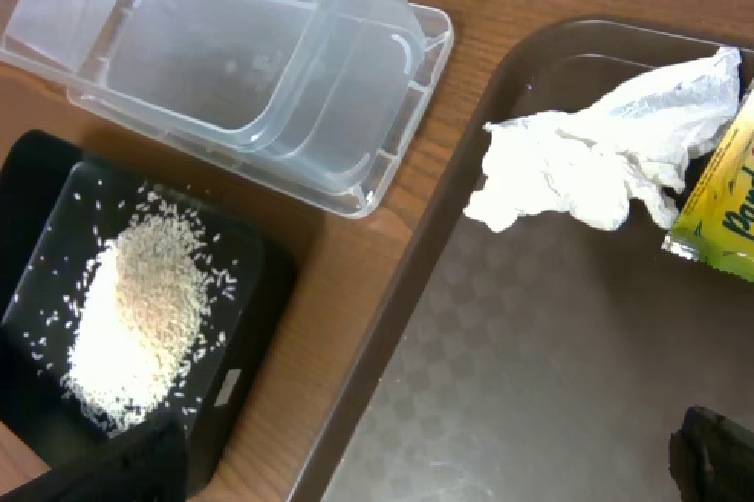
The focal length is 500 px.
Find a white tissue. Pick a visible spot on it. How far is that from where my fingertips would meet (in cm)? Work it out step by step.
Where the fingertips would meet: pixel (421, 454), depth ≈ 9.5 cm
White tissue: pixel (591, 158), depth ≈ 23.4 cm
Forward = object depth - fingertip depth = 23.4 - 9.5 = 13.9 cm
Right of the fingertips ≈ 8.0 cm
Down from the fingertips ≈ -8.8 cm
Straight-line distance = √(forward² + right² + down²) = √(13.9² + 8.0² + (-8.8)²) = 18.3 cm
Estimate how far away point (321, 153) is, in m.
0.258
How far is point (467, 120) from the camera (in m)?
0.292
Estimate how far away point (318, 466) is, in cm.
27.4
